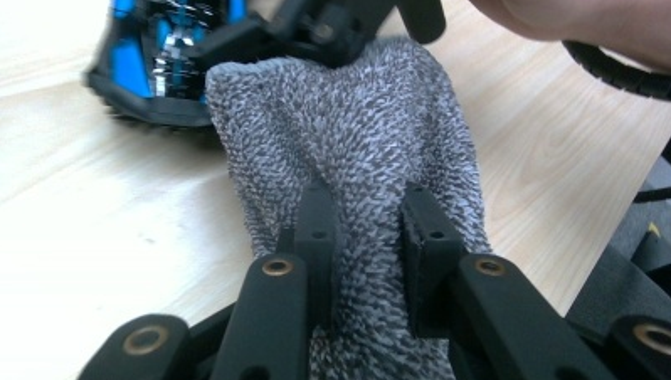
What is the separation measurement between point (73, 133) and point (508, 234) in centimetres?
24.6

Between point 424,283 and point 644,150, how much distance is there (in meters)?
0.353

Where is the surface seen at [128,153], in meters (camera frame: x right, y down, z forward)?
(-0.098, -0.017, 0.169)

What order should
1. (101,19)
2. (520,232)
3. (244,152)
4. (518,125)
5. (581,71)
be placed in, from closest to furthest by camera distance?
(244,152), (101,19), (520,232), (518,125), (581,71)

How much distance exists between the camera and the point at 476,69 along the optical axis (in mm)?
280

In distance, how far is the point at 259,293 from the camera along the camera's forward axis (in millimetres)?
61

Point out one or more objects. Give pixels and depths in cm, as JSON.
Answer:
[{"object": "grey knitted sock", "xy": [367, 162], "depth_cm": 9.4}]

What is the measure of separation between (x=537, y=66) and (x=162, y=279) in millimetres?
323

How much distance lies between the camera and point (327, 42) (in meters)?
0.126

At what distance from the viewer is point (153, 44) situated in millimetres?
163

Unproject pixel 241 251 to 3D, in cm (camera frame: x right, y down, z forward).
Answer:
(-4.4, 2.9, 17.2)

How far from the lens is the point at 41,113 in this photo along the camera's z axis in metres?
0.162

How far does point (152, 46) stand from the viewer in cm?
16.3

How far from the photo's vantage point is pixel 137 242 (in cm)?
15.8

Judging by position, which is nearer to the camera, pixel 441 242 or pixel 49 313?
pixel 441 242

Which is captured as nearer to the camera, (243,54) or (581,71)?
(243,54)

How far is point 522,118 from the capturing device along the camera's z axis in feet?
0.910

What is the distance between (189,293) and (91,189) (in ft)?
0.208
